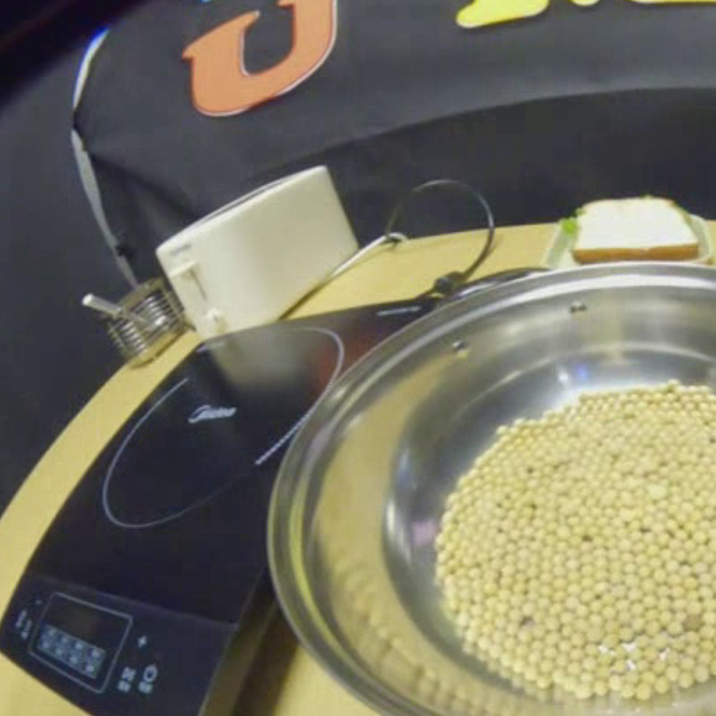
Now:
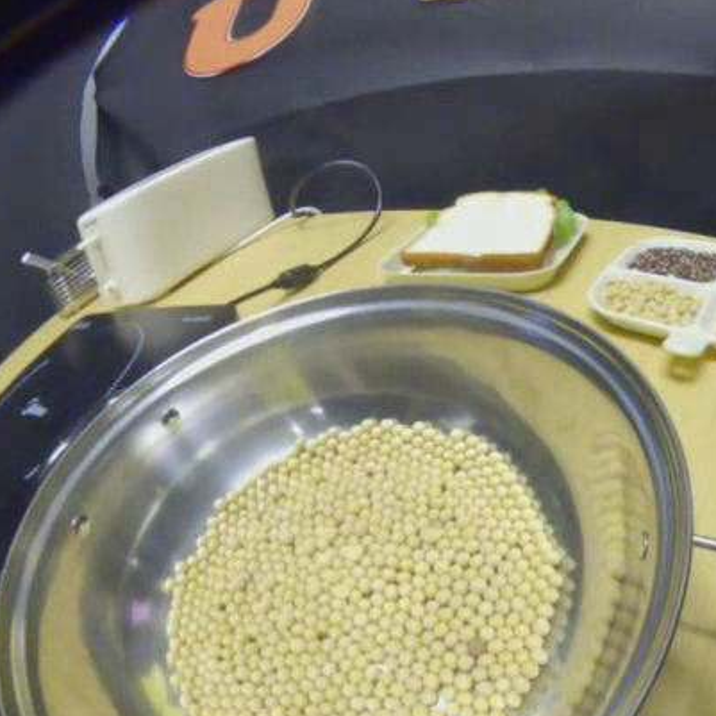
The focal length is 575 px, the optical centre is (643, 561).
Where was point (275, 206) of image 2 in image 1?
[361, 233]
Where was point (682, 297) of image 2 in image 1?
out of view
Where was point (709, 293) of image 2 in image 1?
out of view
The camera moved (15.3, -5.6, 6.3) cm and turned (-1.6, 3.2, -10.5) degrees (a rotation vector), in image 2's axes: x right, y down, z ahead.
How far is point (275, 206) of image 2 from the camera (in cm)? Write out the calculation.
Match in image 1: (361, 233)
Lens distortion: too large to triangulate
Estimated depth ≈ 47.0 cm
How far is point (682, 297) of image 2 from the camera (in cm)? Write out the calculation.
Match in image 1: out of view, so can't triangulate
Estimated depth ≈ 35.1 cm
